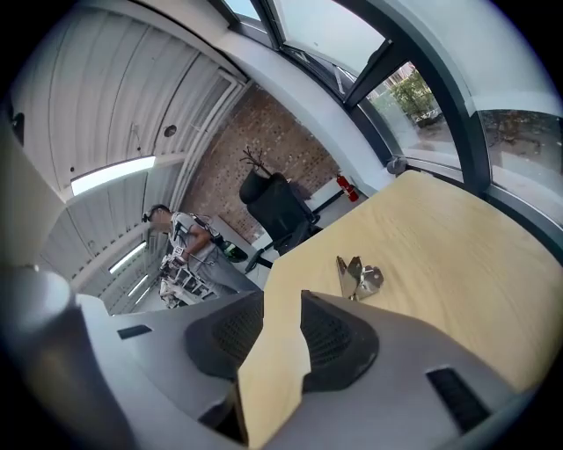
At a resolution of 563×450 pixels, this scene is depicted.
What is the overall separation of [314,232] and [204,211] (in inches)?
123.02

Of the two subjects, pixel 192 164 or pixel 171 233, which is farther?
pixel 192 164

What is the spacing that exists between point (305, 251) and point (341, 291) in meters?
0.23

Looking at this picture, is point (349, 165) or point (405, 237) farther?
point (349, 165)

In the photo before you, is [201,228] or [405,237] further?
[201,228]

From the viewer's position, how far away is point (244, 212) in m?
2.95

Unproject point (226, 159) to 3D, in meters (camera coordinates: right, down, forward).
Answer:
(-1.126, -1.354, 2.426)

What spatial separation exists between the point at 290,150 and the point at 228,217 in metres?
2.06

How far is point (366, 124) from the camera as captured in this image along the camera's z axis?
0.89 metres

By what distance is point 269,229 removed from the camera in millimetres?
1194

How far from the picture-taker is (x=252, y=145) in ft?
7.28

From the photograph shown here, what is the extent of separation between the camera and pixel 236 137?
2.18m

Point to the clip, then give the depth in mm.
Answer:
(360,278), 180 mm

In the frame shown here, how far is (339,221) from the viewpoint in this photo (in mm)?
418

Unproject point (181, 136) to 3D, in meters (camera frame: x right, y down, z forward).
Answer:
(-1.895, -1.693, 1.879)

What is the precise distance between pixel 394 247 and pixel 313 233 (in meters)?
0.70

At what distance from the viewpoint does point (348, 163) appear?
1253 mm

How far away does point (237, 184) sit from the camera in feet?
8.70
